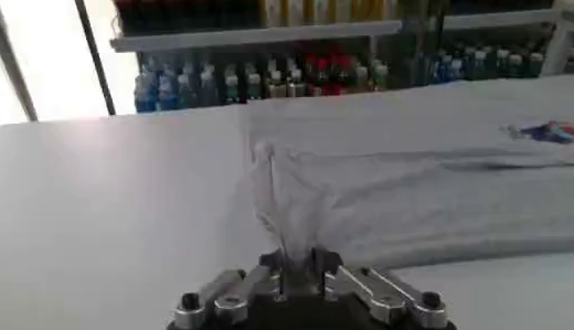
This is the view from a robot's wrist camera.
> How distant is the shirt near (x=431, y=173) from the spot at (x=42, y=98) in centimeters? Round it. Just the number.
201
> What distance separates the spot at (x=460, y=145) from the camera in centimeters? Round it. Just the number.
34
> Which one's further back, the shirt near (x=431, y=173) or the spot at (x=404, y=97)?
spot at (x=404, y=97)
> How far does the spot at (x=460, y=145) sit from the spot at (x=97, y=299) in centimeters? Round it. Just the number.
32
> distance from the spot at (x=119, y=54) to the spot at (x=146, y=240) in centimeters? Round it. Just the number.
165
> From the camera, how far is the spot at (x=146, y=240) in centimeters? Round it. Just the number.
25
